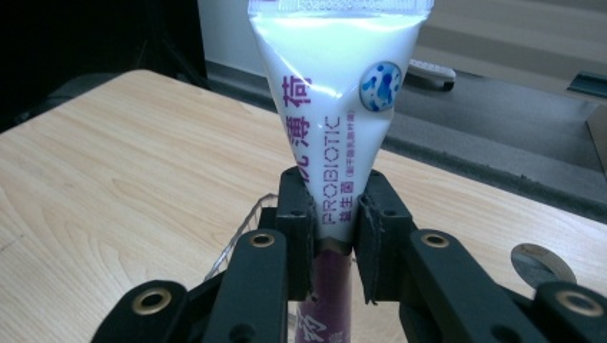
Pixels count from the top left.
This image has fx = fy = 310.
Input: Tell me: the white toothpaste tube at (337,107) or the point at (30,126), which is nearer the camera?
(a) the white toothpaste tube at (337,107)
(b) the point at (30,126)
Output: (a) the white toothpaste tube at (337,107)
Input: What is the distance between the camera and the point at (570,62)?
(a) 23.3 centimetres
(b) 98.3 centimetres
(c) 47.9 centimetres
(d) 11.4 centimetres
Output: (b) 98.3 centimetres
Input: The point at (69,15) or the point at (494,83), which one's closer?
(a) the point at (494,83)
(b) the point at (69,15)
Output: (b) the point at (69,15)
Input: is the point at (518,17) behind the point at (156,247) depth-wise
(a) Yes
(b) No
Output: (a) Yes
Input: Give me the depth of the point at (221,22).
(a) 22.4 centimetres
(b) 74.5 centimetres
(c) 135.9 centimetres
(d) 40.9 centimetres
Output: (c) 135.9 centimetres
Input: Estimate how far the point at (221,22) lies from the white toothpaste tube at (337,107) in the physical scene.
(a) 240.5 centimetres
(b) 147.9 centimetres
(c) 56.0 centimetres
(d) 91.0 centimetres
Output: (b) 147.9 centimetres
